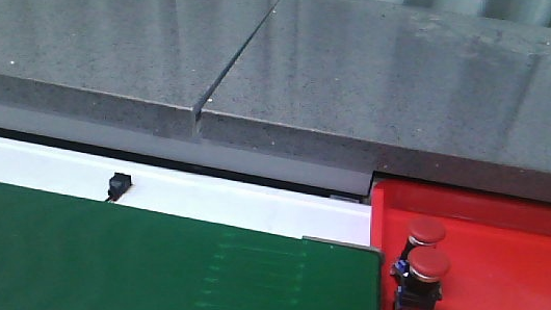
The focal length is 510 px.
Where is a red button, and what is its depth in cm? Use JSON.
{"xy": [425, 229], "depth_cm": 49.9}
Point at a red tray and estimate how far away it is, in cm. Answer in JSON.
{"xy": [531, 280], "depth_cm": 57.2}
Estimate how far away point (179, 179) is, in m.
0.660
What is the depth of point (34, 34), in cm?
73.0
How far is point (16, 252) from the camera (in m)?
0.431
